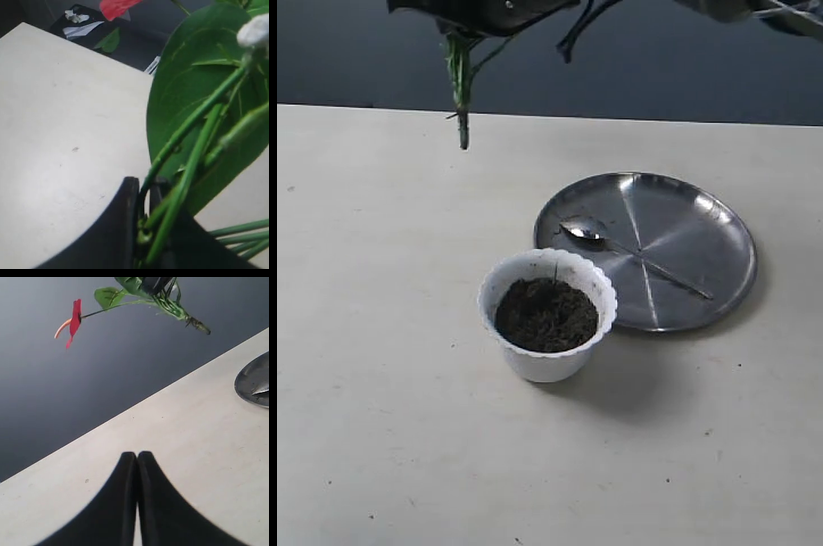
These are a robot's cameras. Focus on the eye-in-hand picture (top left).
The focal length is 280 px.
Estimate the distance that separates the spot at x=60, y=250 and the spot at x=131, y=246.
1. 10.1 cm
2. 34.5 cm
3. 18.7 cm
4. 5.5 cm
2
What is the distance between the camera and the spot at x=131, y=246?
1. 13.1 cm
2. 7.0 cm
2
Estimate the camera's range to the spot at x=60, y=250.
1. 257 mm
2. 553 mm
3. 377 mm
3
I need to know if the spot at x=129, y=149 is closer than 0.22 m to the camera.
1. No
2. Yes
1
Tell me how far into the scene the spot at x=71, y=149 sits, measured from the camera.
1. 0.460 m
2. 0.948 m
1
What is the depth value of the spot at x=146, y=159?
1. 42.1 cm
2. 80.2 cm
1
